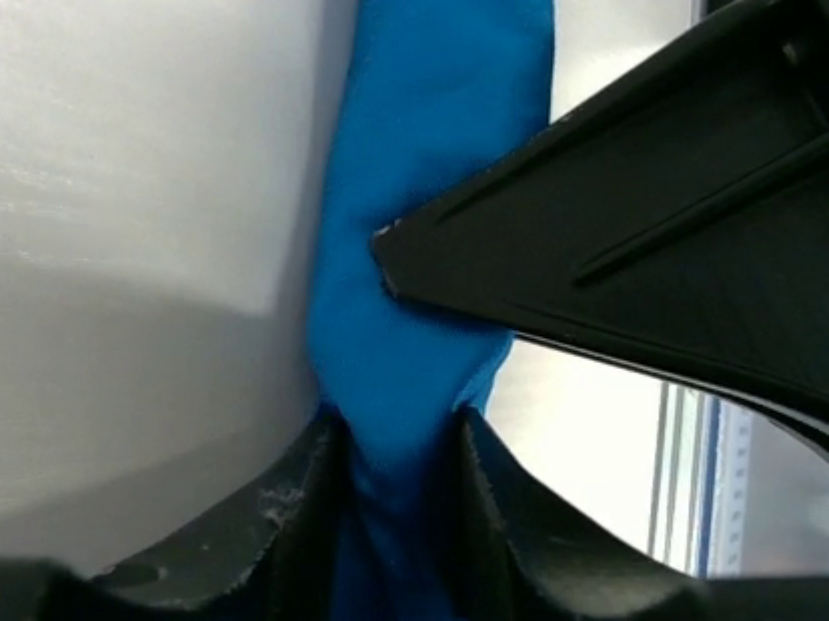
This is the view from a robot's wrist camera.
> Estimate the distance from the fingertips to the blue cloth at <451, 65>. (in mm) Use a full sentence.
The blue cloth at <451, 65> is located 68 mm from the end effector's fingertips.
